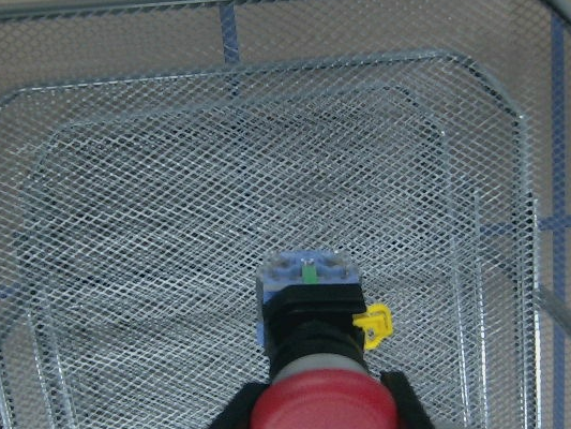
**Please give distance of the surface at (x=90, y=325) from the surface at (x=59, y=153). Roughly is fine. Tell me briefly.**
12 centimetres or so.

**The surface at (x=138, y=376) or the surface at (x=361, y=415), farther from camera? Tell me briefly.**
The surface at (x=138, y=376) lies farther out.

**need distance the surface at (x=361, y=415) to the surface at (x=138, y=376)
Roughly is fine. Tell me briefly.**
Around 25 centimetres, point to point.

**What's the depth to the surface at (x=59, y=311)? Roughly is fine. Tell me briefly.**
About 33 centimetres from the camera.

